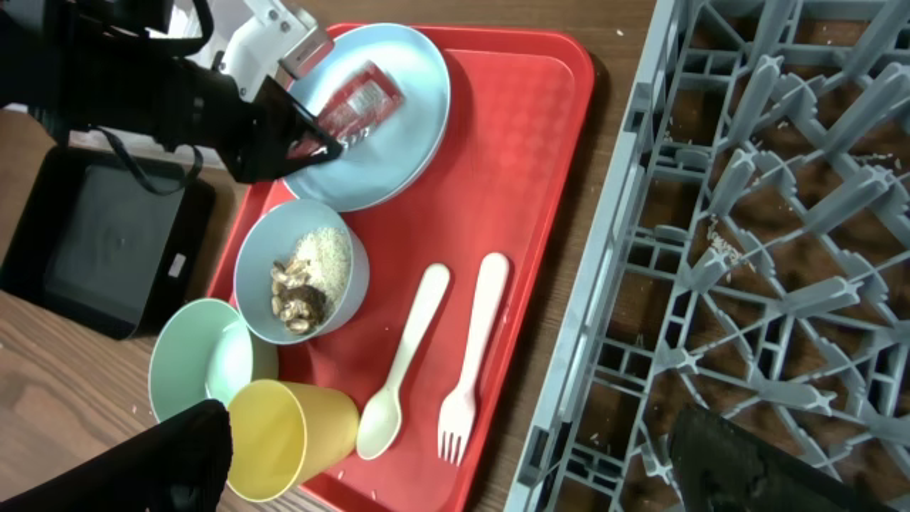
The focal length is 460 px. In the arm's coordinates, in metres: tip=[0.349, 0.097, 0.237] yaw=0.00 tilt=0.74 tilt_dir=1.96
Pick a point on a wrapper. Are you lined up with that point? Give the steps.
Wrapper: at (357, 103)
Going straight down, the gripper lands at: (549, 393)
Offset right in the image ≈ -0.162 m
Offset up in the image ≈ 0.234 m
Image right, in the arm's axes = (cos(yaw), sin(yaw)) = (cos(0.00), sin(0.00)) = (1.000, 0.000)
Image up, in the arm's axes = (-sin(yaw), cos(yaw)) = (0.000, 1.000)
Move = offset right × image right + offset up × image up = -0.162 × (1.000, 0.000) + 0.234 × (0.000, 1.000) = (-0.162, 0.234) m
Target = tip + move = (0.349, 0.097) + (-0.162, 0.234) = (0.187, 0.331) m
Distance to move = √((-0.162)² + 0.234²) = 0.285 m
Lined up (within 0.02 m)? 0.285 ≥ 0.02, so no
